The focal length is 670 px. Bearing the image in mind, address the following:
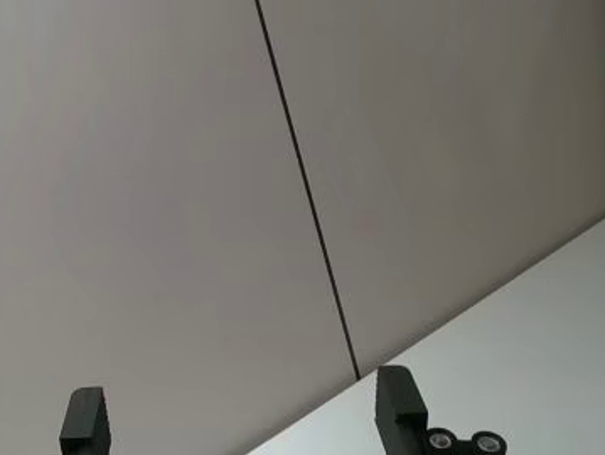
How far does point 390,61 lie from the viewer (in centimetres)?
58.6

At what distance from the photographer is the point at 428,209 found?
648 millimetres

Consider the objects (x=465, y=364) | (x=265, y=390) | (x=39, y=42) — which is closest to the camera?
(x=39, y=42)

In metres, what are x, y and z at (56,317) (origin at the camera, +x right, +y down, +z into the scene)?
(-0.176, 0.065, 0.463)

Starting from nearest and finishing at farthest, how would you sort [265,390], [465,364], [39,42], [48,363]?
[39,42], [48,363], [265,390], [465,364]

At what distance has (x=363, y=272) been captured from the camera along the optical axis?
618 millimetres

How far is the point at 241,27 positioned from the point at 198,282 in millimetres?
201

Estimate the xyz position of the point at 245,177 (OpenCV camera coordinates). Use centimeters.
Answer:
(-4.6, -4.0, 52.8)

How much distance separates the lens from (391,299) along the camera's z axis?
0.644 m

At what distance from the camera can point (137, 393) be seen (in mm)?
511

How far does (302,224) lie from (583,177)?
0.371 meters

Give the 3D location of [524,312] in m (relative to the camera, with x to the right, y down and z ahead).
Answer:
(0.211, 0.080, 0.675)

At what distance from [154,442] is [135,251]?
0.157 m

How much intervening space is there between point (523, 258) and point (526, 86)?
18.2 cm

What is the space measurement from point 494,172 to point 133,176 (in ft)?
1.242

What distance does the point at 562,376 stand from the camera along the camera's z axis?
58.7 centimetres

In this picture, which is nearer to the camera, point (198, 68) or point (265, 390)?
point (198, 68)

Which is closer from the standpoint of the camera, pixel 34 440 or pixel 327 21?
pixel 34 440

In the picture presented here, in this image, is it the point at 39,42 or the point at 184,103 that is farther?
the point at 184,103

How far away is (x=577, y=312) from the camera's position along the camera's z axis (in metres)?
0.659

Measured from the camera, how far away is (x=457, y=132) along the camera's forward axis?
2.125 feet

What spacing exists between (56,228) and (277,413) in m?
0.262

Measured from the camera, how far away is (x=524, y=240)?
0.736 metres
